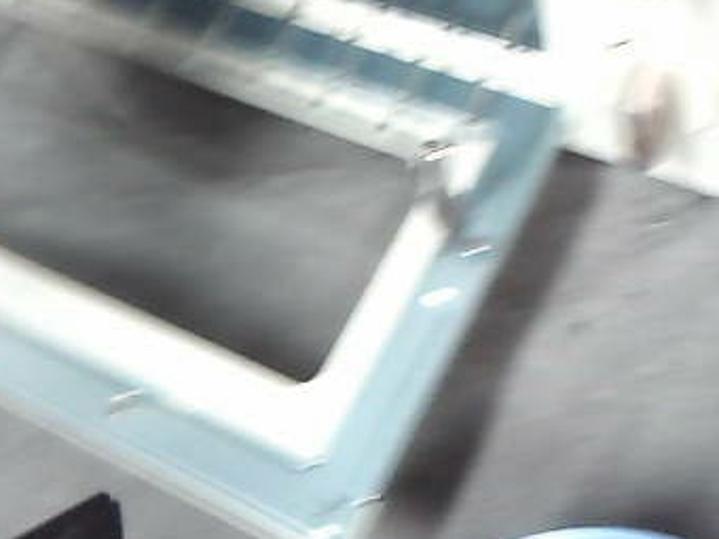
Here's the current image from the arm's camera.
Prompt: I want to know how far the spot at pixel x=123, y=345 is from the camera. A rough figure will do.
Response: 12 in

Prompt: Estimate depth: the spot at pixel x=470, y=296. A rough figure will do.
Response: 11 in

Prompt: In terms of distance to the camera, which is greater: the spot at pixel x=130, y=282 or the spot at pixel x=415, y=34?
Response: the spot at pixel x=130, y=282

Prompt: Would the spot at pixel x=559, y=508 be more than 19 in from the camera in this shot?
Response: no

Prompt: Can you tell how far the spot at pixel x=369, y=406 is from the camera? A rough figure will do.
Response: 11 in

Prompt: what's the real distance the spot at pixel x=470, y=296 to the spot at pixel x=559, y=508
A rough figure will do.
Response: 3 in

